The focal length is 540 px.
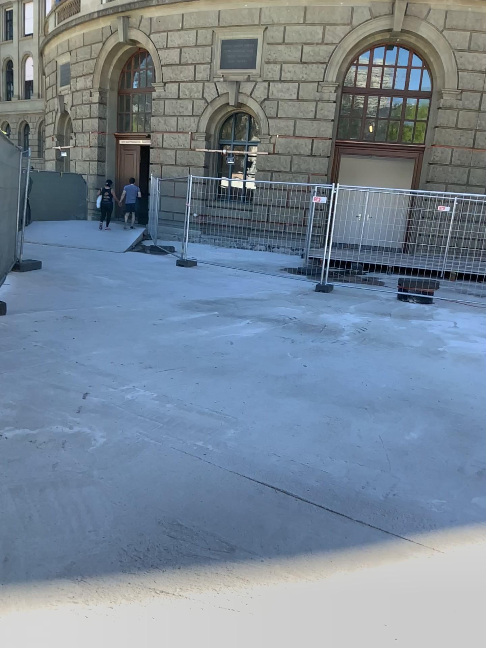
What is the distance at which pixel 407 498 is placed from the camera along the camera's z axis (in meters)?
2.73

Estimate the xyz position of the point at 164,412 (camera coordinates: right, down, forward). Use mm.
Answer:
(-520, 591, 3545)

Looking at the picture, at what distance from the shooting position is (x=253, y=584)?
201 centimetres

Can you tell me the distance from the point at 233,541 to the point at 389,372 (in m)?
3.08

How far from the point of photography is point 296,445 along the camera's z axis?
3.22 m

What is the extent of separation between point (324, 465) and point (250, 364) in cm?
188

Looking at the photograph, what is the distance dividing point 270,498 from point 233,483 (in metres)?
0.22

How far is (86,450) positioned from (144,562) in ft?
3.24

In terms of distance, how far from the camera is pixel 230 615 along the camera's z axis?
1.85m

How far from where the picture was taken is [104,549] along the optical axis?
212 cm

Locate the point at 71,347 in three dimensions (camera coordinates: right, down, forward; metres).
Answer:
(-1.52, 0.22, 4.77)

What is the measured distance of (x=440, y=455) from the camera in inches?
130

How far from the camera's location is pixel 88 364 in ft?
14.3

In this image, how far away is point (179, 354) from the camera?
4.89 m

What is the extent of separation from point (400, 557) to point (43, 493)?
1589 millimetres

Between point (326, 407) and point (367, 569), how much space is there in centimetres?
180

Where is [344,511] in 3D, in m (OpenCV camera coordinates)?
(0.47, 0.89, 2.55)

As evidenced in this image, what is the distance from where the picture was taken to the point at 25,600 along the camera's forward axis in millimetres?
1817
